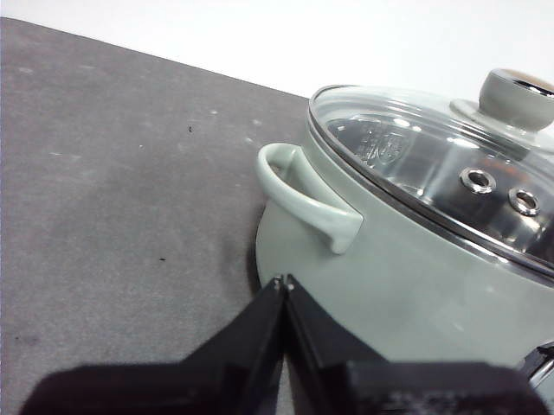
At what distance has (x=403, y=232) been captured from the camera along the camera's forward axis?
0.17 m

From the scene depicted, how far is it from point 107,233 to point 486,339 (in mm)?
255

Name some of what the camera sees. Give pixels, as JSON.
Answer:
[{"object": "lid", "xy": [433, 165]}]

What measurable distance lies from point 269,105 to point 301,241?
48.2 cm

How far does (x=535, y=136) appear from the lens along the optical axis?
0.24m

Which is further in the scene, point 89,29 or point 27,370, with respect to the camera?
point 89,29

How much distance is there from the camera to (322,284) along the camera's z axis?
213 millimetres

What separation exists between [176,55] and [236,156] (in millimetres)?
357

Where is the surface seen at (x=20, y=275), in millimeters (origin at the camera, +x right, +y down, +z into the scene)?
(-162, 42, 243)

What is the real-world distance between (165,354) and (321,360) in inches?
6.91

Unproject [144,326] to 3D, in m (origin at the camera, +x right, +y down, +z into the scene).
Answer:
(-0.084, 0.072, 0.239)

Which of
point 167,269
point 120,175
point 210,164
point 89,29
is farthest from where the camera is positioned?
point 89,29

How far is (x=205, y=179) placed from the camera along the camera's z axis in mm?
401

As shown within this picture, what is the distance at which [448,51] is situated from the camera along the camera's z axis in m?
0.75

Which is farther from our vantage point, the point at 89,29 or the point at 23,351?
the point at 89,29

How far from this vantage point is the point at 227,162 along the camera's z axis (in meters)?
0.44

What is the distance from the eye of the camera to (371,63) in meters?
0.75

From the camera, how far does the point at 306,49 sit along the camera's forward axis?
0.73 meters
